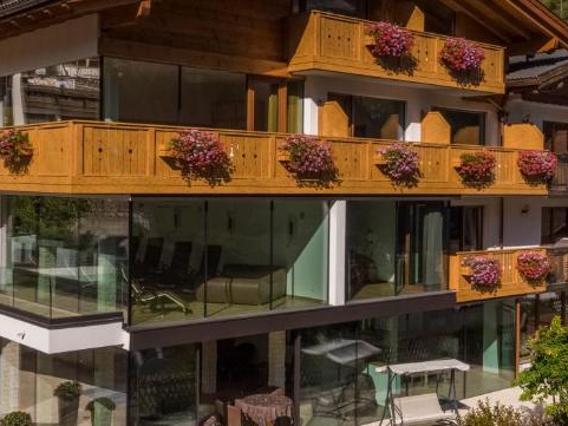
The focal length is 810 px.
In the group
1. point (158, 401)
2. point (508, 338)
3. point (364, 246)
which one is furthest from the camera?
point (508, 338)

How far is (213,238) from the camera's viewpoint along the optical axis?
1516 centimetres

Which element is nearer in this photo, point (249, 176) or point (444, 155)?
point (249, 176)

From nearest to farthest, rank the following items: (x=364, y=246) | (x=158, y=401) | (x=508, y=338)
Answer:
1. (x=158, y=401)
2. (x=364, y=246)
3. (x=508, y=338)

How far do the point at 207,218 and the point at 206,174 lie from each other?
108 centimetres

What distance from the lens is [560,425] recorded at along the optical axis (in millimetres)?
16256

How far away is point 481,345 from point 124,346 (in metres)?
10.0

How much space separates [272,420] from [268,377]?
1.19m

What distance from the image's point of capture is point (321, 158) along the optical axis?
15605 millimetres

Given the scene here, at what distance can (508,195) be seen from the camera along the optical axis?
1969cm

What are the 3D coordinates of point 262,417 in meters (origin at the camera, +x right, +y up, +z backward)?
(-0.40, -4.02, -16.14)

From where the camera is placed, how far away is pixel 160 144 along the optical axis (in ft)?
45.0

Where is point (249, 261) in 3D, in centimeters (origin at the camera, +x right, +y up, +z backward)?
(-65, -93, -1573)

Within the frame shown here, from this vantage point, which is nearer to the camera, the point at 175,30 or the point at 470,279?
the point at 175,30

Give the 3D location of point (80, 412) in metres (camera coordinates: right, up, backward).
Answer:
(-3.71, -3.66, -15.23)

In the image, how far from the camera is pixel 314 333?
657 inches

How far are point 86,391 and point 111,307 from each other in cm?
197

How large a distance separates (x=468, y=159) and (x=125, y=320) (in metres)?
8.73

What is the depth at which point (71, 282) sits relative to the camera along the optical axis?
47.6 ft

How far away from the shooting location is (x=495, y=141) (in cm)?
2133

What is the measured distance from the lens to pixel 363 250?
1723 centimetres

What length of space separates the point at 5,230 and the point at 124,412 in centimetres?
562

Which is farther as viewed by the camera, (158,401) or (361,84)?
(361,84)
